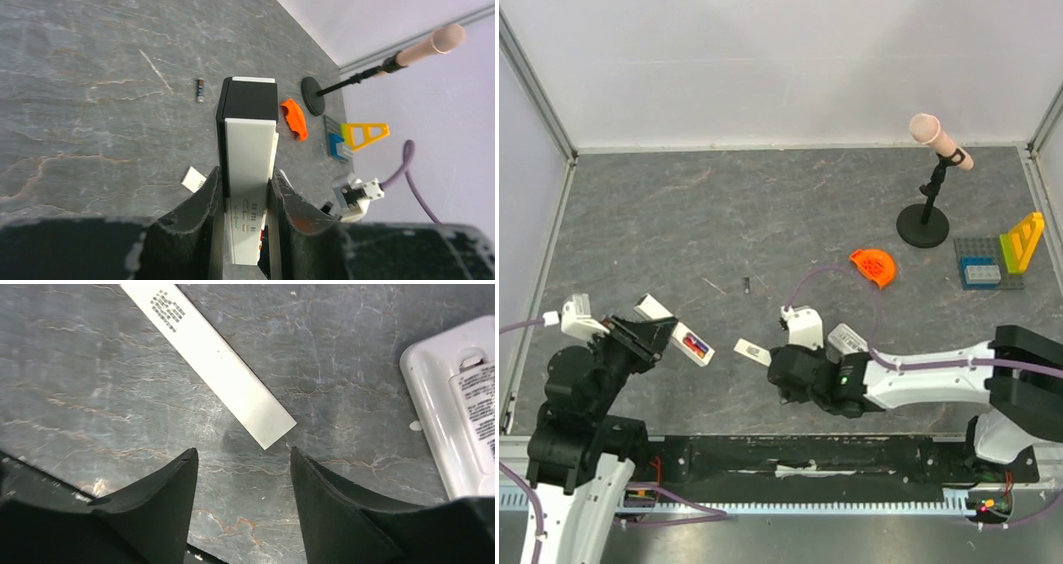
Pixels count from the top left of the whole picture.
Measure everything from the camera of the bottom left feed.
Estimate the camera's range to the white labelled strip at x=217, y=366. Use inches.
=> 6.7
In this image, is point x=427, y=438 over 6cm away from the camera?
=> yes
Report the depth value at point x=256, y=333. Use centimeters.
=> 16.4
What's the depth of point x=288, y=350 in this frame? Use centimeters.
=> 16.2
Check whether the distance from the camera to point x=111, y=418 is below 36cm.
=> yes
